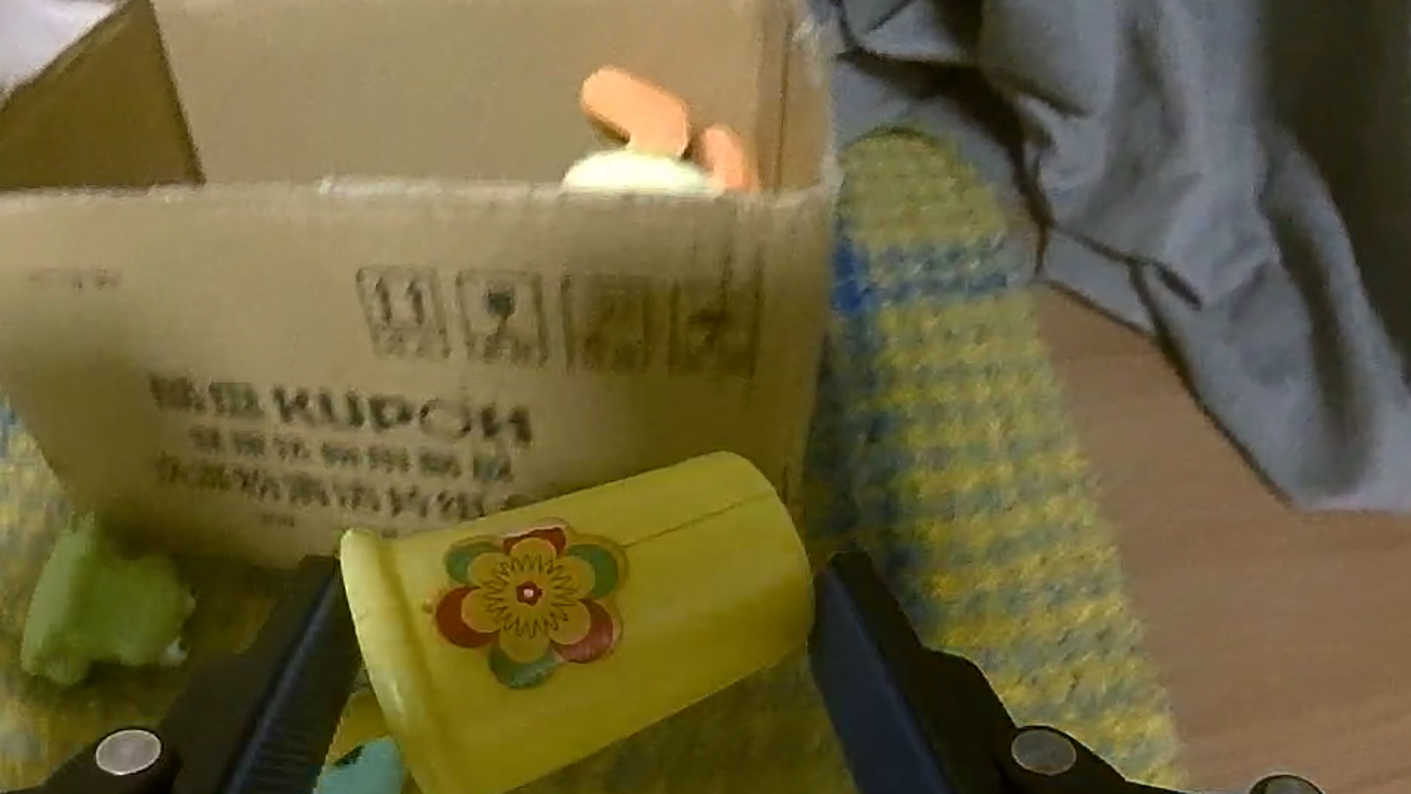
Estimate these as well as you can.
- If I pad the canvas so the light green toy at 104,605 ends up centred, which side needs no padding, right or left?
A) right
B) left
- A
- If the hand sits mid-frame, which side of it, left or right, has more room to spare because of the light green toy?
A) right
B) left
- A
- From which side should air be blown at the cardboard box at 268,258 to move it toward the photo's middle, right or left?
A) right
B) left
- B
